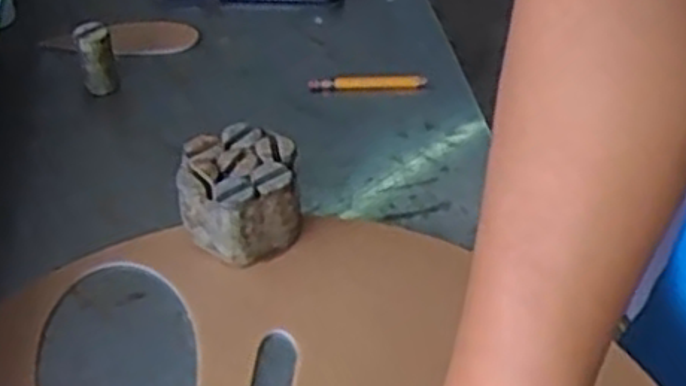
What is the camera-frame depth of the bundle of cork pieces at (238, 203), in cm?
57.6
